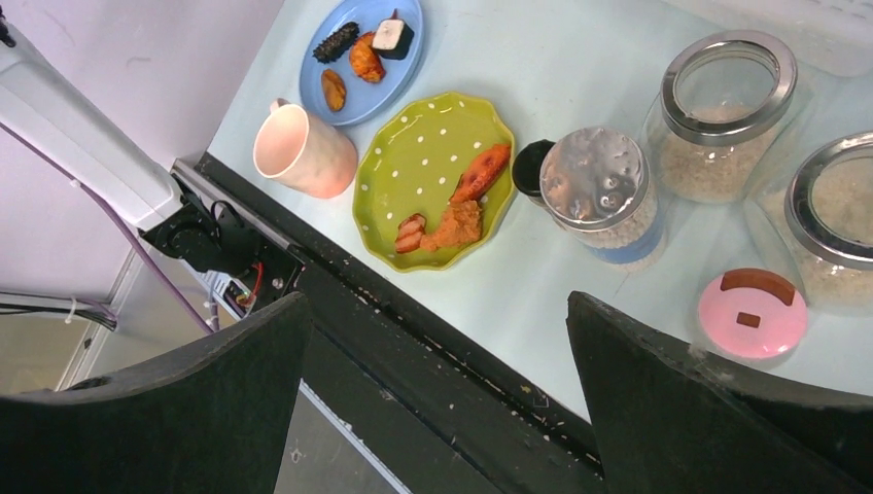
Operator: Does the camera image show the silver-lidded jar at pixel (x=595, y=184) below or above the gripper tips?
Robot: above
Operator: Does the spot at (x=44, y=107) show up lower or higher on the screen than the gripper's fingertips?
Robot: higher
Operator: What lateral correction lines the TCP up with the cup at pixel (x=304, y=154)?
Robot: left by 0.144m
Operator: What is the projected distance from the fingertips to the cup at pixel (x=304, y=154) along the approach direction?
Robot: about 0.292m
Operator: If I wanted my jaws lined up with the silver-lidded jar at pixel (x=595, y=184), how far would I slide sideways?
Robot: right by 0.084m
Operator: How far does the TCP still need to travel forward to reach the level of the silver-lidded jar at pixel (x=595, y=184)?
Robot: about 0.096m
